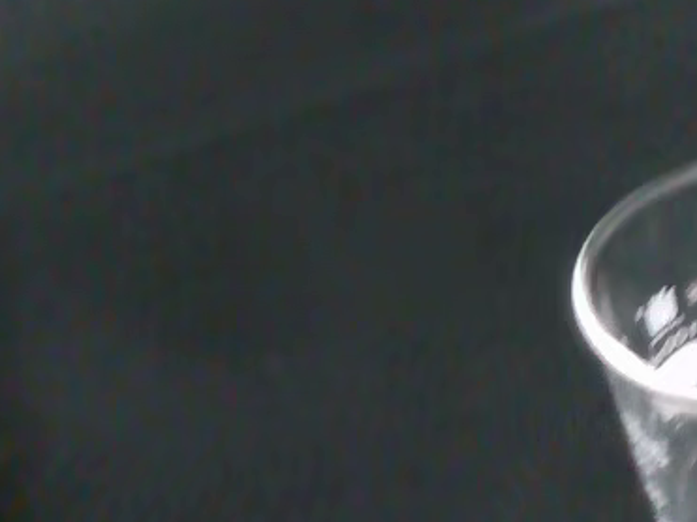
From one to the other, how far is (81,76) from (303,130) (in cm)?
12.1

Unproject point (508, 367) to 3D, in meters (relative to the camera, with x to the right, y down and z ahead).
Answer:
(0.041, 0.027, 0.291)

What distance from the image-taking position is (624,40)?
36.0cm

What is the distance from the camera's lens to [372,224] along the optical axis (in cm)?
34.5

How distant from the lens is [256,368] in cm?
32.2

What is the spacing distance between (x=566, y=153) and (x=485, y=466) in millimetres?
107

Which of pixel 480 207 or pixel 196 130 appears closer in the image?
pixel 480 207

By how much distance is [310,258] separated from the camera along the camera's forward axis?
0.345m

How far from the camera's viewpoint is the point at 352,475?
0.286 metres

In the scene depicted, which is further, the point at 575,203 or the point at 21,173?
the point at 21,173

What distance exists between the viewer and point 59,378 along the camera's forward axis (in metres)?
0.348

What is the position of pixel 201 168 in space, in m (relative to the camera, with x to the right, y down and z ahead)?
(-0.050, -0.032, 0.393)

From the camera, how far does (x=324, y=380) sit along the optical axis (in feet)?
1.016

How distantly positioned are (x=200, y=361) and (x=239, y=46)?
15.2cm

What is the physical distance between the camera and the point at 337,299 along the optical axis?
0.329 metres

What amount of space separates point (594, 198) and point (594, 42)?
0.225 feet

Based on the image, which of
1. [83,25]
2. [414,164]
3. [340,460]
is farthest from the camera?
[83,25]

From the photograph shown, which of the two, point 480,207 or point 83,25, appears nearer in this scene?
point 480,207

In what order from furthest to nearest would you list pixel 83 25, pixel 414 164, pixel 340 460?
pixel 83 25, pixel 414 164, pixel 340 460

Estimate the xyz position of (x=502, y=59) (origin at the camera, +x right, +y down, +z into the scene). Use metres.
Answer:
(0.050, -0.066, 0.375)

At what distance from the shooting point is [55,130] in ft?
1.447

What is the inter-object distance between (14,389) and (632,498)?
0.192 metres

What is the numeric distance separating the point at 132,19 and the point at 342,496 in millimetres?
265
